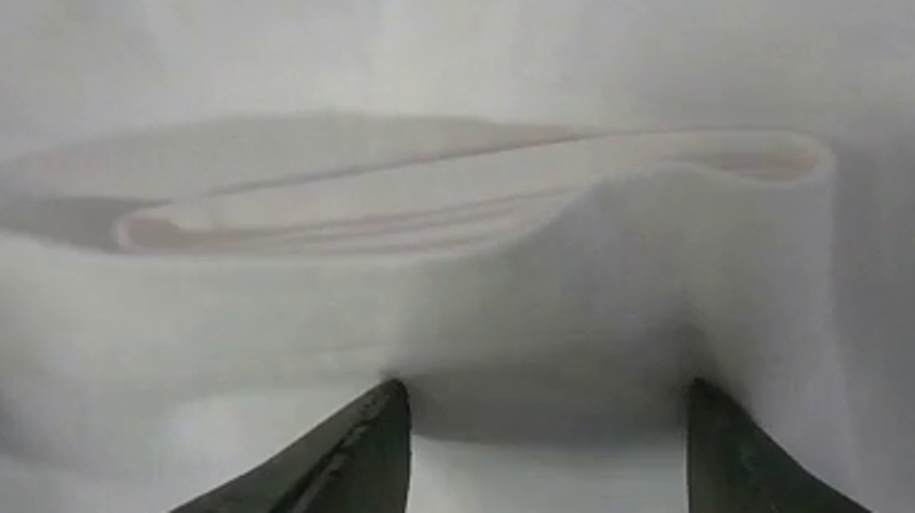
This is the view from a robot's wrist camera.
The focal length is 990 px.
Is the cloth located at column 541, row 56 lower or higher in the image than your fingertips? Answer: Higher
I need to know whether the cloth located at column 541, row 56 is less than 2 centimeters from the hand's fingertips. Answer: No
